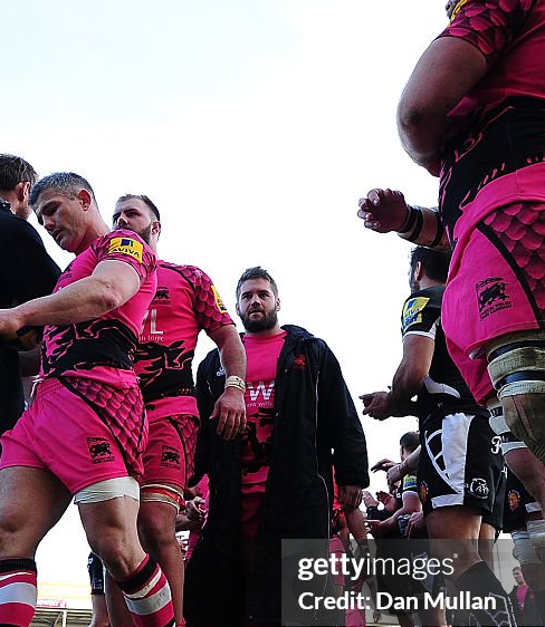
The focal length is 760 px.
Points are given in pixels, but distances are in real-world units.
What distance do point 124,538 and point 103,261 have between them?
1018mm

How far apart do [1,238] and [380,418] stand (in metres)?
1.89

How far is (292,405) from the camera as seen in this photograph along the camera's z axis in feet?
13.9

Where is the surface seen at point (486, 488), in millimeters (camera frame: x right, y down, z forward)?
(1094, 899, 3847)

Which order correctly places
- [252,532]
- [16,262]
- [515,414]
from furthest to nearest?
[252,532] > [16,262] > [515,414]

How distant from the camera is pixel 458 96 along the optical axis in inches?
84.6

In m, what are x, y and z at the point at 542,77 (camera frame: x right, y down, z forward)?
(0.75, -0.65, 2.23)

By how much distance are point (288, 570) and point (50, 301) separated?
6.68 ft

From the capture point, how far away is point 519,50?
226 cm

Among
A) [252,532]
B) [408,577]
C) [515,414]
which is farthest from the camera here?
[408,577]

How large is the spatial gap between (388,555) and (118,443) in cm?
524

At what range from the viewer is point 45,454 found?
2564mm

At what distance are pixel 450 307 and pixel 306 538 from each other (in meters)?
2.12

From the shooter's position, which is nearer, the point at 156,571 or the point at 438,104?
the point at 438,104

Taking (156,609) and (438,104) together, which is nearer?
(438,104)

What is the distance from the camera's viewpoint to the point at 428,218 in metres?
2.90

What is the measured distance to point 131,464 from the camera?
8.87ft

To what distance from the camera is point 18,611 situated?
2.41 metres

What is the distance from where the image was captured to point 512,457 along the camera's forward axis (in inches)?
96.4

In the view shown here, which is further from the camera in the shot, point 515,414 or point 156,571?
point 156,571

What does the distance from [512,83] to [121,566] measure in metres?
1.99

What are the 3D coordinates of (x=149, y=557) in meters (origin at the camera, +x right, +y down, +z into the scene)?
(-0.46, 0.90, 2.71)

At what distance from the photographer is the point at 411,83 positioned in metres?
2.22
